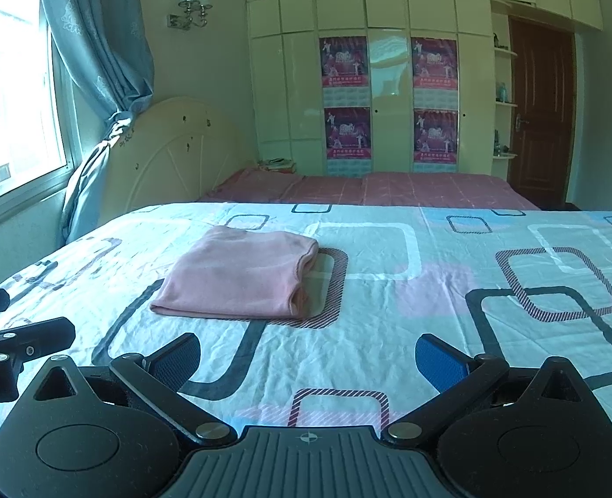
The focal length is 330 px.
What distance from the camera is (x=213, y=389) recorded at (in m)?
0.358

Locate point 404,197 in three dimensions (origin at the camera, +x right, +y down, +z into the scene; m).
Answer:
(0.521, -0.275, 1.666)

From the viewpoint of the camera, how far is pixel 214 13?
180.1 cm

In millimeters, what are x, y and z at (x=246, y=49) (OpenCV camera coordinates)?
(-505, -1674, 2359)

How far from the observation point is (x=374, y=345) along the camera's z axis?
41.7cm

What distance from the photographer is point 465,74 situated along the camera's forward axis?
2210mm

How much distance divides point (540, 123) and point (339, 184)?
240.9cm

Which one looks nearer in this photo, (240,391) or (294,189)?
(240,391)

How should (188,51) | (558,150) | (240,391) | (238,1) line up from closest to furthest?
(240,391) → (188,51) → (238,1) → (558,150)

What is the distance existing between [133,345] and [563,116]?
3.935 m

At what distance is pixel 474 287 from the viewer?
0.513m

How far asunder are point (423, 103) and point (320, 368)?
2620mm

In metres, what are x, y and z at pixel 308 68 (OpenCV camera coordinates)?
(0.020, -1.515, 2.454)

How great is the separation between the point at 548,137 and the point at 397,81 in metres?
1.829

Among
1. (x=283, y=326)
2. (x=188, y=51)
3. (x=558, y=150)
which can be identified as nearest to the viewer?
(x=283, y=326)

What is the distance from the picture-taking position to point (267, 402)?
341 millimetres

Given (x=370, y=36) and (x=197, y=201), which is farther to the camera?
(x=370, y=36)

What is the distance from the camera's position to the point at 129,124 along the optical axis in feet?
3.819

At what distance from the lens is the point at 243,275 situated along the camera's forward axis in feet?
1.784

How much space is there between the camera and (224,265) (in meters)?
0.568

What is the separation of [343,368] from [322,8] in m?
2.791

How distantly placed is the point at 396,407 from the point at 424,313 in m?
0.186

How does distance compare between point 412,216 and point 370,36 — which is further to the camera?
point 370,36
